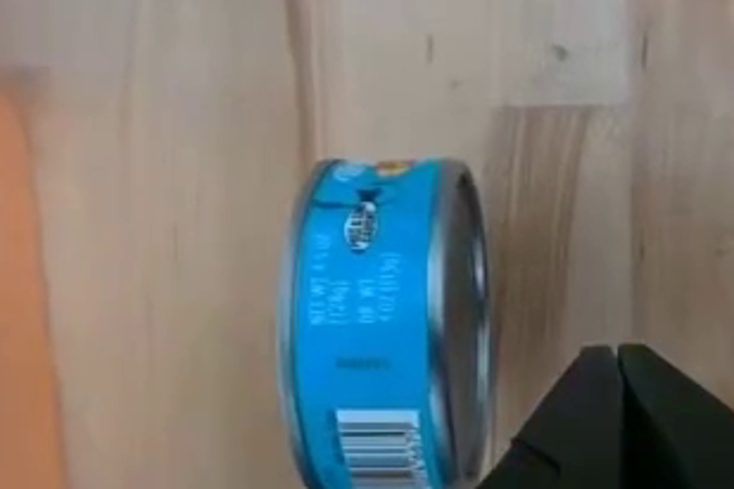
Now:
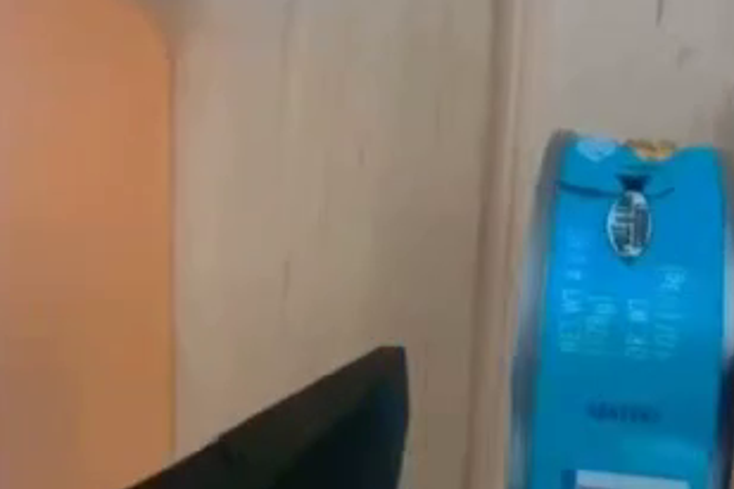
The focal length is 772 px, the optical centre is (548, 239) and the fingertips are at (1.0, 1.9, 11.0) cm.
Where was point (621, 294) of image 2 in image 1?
[354, 277]
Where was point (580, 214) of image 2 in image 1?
[324, 223]
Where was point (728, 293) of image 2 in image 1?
[432, 268]
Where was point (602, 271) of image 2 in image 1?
[340, 263]
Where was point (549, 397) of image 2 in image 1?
[306, 360]
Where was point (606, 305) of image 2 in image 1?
[343, 287]
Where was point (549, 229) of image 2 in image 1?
[301, 236]
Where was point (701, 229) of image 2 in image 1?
[414, 223]
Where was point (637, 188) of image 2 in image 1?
[370, 199]
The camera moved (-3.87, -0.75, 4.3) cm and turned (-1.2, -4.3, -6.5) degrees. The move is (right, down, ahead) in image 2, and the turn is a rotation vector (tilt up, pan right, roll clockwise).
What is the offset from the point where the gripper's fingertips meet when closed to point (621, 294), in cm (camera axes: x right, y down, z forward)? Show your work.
Same point in image 1: (354, 277)
Lens distortion: small
With the camera's turn undone = (354, 277) rotated by (1.2, 4.3, 6.5) degrees = (412, 242)
Disparity in x = 412 - 621 = -209 px
Pixels from centre = 412 - 548 = -136 px
Depth = (focal length * move right - pixels from centre * move ahead) / disparity = (772 * (-3.87) - (-136) * 4.3) / (-209) = (-2987.64 - (-584.8)) / (-209) = -2402.84 / (-209) = 11.5 cm
Right of the camera = (x - centre x) * depth / focal length = (621 - 548) * 11.5 / 772 = 1.1 cm
Down from the camera = (y - centre y) * depth / focal length = (294 - 239) * 11.5 / 772 = 0.8 cm
From the fingertips = (right, down, depth) - fingertips = (1.1, 0.8, 11.5) - (1.0, 1.9, 11.0) = (0.1, -1.1, 0.5) cm
Between the fingers? maybe
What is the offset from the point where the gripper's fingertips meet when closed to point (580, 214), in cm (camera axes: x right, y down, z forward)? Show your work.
Same point in image 1: (324, 223)
Lens distortion: small
With the camera's turn undone = (324, 223) rotated by (1.2, 4.3, 6.5) degrees = (389, 186)
Disparity in x = 389 - 580 = -191 px
Pixels from centre = 389 - 548 = -159 px
Depth = (focal length * move right - pixels from centre * move ahead) / disparity = (772 * (-3.87) - (-159) * 4.3) / (-191) = (-2987.64 - (-683.7)) / (-191) = -2303.94 / (-191) = 12.1 cm
Right of the camera = (x - centre x) * depth / focal length = (580 - 548) * 12.1 / 772 = 0.5 cm
Down from the camera = (y - centre y) * depth / focal length = (214 - 239) * 12.1 / 772 = -0.4 cm
From the fingertips = (right, down, depth) - fingertips = (0.5, -0.4, 12.1) - (1.0, 1.9, 11.0) = (-0.5, -2.3, 1.1) cm
Between the fingers? no
